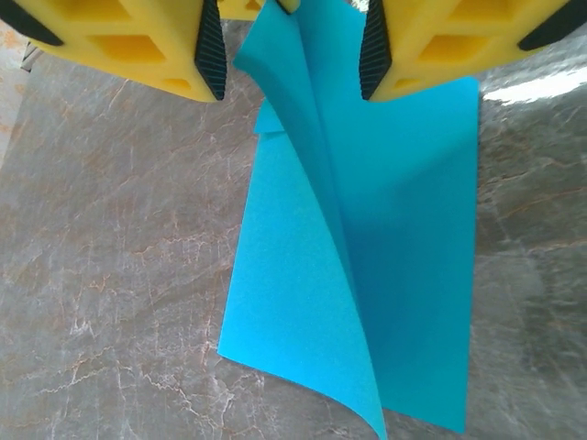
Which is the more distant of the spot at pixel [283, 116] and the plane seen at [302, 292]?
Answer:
The spot at pixel [283, 116].
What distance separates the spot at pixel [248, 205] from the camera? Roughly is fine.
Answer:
16 cm.
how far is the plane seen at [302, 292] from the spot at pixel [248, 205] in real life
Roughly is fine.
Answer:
5 cm.
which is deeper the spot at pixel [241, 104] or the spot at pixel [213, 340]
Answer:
The spot at pixel [241, 104].
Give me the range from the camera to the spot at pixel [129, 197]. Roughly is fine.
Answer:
23 cm.
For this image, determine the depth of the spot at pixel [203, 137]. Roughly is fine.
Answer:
20 cm.
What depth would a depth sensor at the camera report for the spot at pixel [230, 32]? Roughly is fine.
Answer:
21 cm.
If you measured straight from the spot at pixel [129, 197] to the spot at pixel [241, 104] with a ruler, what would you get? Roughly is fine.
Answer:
11 cm.
